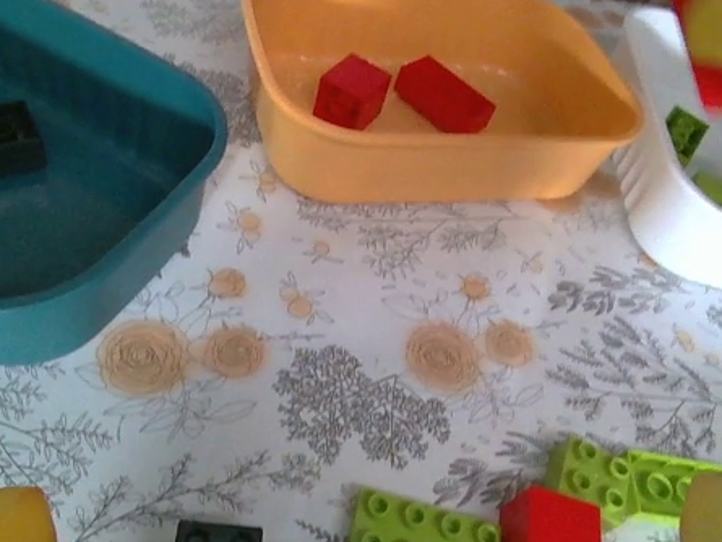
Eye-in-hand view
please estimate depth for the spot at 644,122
Around 411 millimetres
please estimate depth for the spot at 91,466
Around 251 millimetres
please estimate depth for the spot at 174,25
Around 442 millimetres
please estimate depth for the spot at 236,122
Around 397 millimetres
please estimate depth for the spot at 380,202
Around 373 millimetres
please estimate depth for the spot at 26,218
Around 311 millimetres
